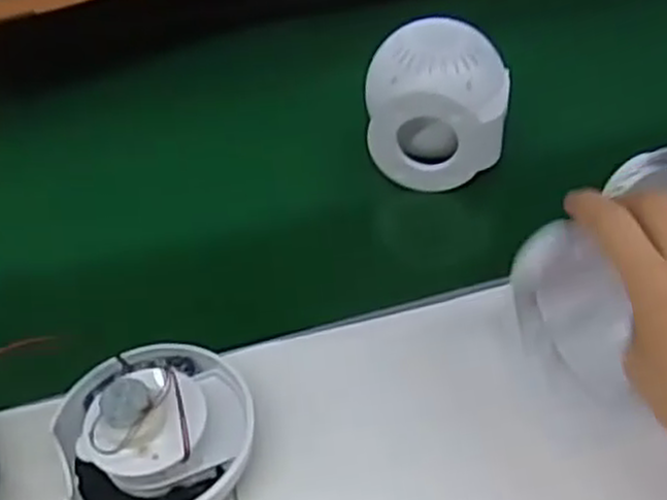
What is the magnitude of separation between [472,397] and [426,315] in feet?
0.186

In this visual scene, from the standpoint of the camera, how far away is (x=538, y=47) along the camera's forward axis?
32.03 inches

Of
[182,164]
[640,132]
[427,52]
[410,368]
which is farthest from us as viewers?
[182,164]

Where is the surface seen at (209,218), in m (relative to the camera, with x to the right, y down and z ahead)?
(-0.132, -0.034, 0.879)

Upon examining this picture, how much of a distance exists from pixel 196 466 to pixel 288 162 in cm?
49.0

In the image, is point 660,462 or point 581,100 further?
point 581,100

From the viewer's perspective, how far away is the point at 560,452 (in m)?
0.450

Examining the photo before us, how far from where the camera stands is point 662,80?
2.436 feet

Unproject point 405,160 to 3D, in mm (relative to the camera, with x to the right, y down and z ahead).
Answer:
(53, -66, 589)

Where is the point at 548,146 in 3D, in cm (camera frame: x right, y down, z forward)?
(22.4, -10.7, 81.7)

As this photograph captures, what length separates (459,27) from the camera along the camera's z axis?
59.6cm

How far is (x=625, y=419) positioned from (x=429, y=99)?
251 millimetres

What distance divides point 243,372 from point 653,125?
19.36 inches

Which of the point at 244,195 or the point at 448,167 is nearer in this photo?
the point at 448,167

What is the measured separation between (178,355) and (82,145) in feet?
1.395

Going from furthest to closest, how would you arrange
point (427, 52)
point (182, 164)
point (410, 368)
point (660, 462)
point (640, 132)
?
point (182, 164) > point (640, 132) > point (427, 52) > point (410, 368) > point (660, 462)

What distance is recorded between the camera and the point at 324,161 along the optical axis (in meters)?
0.883

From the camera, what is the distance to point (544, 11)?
2.630 feet

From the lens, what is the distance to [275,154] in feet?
2.886

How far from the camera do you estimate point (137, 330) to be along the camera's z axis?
859 mm

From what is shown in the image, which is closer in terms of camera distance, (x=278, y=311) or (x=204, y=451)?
(x=204, y=451)

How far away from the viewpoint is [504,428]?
46.7 cm

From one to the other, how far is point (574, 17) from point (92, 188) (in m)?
0.515
